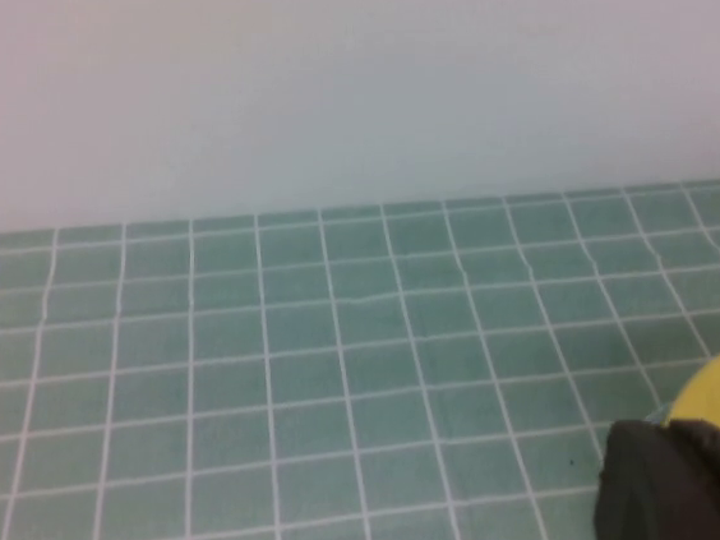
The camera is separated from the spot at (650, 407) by 458 mm.
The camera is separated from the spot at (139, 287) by 535 mm.
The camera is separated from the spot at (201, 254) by 555 mm.
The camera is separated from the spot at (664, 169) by 589 mm.
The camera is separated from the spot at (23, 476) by 438 mm.
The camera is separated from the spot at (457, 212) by 581 mm.
